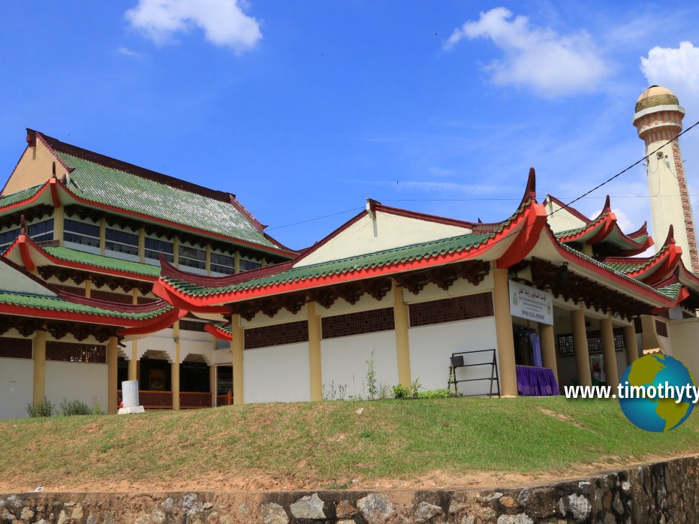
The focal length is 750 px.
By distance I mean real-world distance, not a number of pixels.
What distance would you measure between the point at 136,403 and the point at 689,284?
22535 millimetres

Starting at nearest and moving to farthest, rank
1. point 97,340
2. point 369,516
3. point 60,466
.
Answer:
point 369,516
point 60,466
point 97,340

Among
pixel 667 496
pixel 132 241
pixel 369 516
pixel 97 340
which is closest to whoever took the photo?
pixel 369 516

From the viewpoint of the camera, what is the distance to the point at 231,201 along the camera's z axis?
4608cm

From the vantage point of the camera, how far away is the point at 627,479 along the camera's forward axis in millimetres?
8759

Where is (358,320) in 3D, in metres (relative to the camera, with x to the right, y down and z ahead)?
(0.24, 1.55, 19.81)

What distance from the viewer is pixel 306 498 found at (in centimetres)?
839

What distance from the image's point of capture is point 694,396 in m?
10.7

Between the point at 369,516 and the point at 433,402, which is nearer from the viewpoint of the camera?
the point at 369,516

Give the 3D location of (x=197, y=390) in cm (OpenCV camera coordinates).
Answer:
(-745, 630, 3693)

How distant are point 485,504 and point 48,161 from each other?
104ft

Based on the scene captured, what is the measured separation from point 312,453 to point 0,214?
2716 centimetres

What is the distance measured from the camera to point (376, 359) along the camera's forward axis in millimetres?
19300

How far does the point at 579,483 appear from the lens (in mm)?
7924

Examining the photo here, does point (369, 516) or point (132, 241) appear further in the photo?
point (132, 241)

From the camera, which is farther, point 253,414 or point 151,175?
point 151,175

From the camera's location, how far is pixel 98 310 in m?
23.1

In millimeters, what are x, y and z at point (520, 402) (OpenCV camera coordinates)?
(3095, 2545, 13673)

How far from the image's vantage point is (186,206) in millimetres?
39992

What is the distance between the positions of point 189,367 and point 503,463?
28.6m

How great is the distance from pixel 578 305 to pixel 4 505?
55.7ft

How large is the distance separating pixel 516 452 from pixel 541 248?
8118 millimetres

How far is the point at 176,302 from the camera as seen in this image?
2157 centimetres
